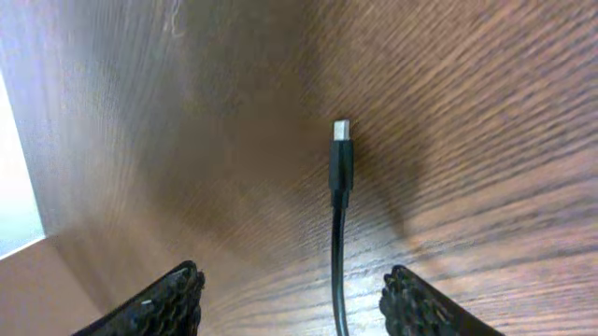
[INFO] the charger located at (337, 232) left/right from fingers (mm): 17 to the right
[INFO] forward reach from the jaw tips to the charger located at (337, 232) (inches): 1.3
